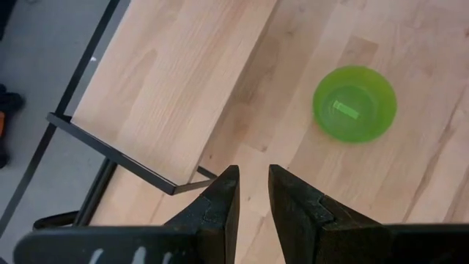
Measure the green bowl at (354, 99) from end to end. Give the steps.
True size ≈ 11.9 cm
Edges: (354, 66), (354, 141)
Size in pixels = 141 − 66 = 75 px
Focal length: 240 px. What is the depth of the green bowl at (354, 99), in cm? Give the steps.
Depth = focal length × true size ÷ size in pixels = 240 × 11.9 ÷ 75 = 38.1 cm
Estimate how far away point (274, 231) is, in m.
0.40
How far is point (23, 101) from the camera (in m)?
1.60
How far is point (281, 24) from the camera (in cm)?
43.7
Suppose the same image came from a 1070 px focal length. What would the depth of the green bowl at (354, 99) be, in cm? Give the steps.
Depth = focal length × true size ÷ size in pixels = 1070 × 11.9 ÷ 75 = 169.8 cm
